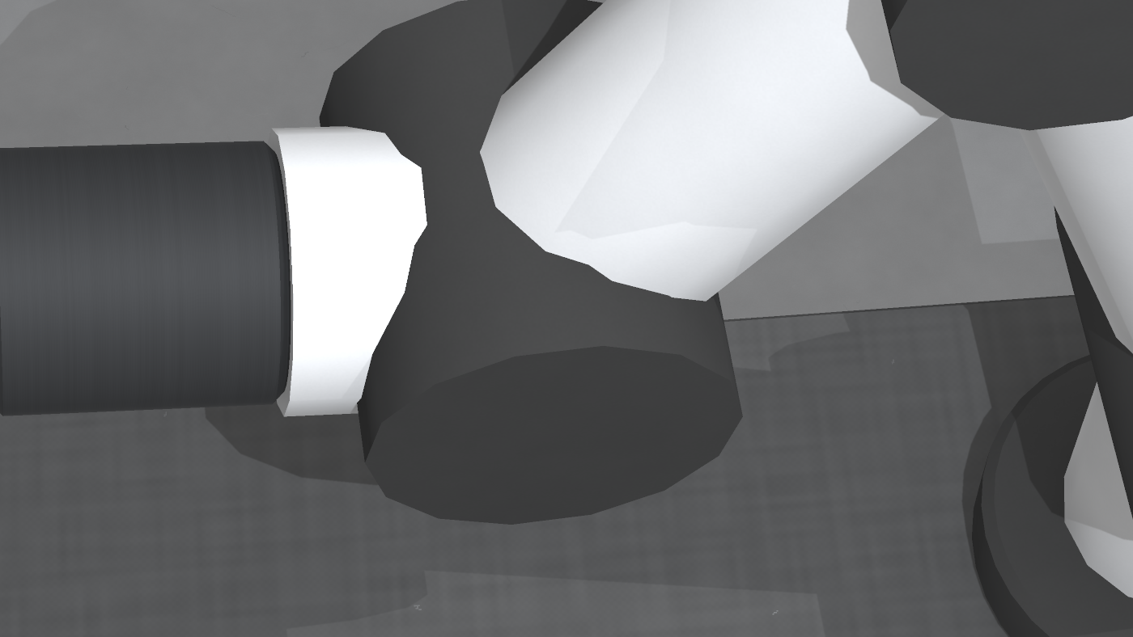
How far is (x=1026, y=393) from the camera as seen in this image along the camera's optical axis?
115.2 centimetres

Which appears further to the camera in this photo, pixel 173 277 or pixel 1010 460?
pixel 1010 460

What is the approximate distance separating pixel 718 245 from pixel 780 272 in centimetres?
129.5

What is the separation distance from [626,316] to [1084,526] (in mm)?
328

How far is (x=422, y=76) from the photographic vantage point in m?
0.867

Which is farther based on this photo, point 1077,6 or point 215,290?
point 215,290

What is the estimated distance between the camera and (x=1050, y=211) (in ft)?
7.019

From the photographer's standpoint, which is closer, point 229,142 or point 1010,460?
point 229,142

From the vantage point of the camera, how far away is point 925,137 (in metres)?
2.167

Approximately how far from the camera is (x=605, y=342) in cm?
82.2

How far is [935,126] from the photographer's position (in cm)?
217.1

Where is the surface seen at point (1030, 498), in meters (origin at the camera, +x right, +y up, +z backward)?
(0.165, -0.064, -1.127)

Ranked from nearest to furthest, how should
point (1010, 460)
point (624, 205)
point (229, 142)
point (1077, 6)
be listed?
point (1077, 6) < point (624, 205) < point (229, 142) < point (1010, 460)

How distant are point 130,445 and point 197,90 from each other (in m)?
1.031

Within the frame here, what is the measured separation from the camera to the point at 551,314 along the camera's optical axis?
825 mm

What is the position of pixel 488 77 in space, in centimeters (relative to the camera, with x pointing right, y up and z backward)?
(-2.1, 6.6, -86.0)

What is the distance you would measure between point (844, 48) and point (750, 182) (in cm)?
5.1

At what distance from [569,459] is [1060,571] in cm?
29.8

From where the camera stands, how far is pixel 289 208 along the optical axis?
843 mm

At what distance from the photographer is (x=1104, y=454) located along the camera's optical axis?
1061 mm

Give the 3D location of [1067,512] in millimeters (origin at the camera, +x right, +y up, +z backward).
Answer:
(177, -69, -1118)

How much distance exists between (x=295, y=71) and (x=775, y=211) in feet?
4.599

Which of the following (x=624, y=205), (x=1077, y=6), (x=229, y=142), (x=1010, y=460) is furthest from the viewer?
(x=1010, y=460)
